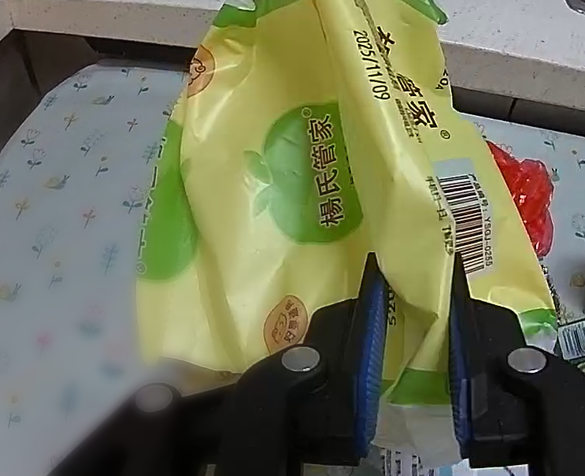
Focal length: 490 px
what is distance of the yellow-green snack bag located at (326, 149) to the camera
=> 13.5 cm
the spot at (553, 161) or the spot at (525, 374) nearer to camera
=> the spot at (525, 374)
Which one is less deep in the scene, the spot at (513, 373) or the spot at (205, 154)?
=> the spot at (513, 373)
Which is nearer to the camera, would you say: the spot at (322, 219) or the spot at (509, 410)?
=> the spot at (509, 410)
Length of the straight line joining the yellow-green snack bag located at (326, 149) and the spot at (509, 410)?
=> 8.8 cm
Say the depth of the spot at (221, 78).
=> 15.0 cm
